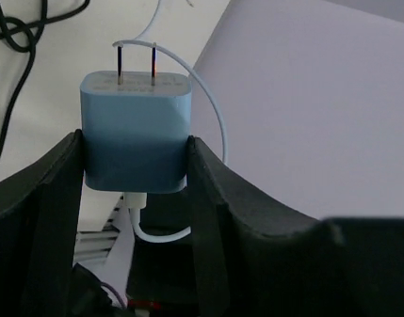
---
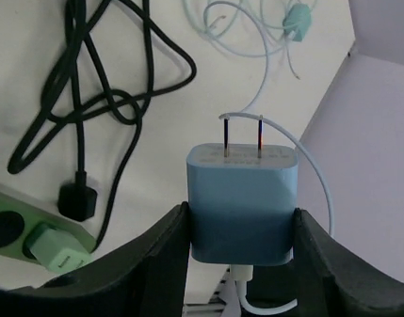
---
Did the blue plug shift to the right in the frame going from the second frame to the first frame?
no
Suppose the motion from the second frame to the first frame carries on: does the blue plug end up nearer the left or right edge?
left
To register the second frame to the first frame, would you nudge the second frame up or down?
up
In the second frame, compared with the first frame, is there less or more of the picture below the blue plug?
less
